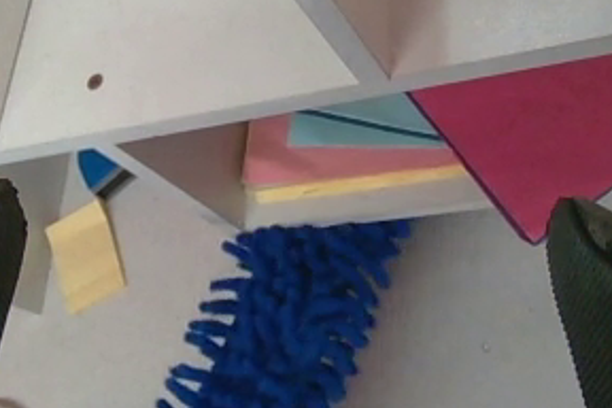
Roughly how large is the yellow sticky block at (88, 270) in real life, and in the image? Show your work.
Real span ≈ 7.5 cm
Edge pixels: (73, 212), (98, 303)
Span in pixels = sqrt((98 - 73)^2 + (303 - 212)^2) = 94 px
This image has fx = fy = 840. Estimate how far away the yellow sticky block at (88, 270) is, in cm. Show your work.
Distance = focal length * real span / span in pixels = 840 * 7.5 / 94 = 67.0 cm
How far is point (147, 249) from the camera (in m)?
0.62
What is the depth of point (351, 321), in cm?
43.6
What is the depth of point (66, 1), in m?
0.39
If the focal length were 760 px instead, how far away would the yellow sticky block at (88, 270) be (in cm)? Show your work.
Distance = focal length * real span / span in pixels = 760 * 7.5 / 94 = 60.6 cm
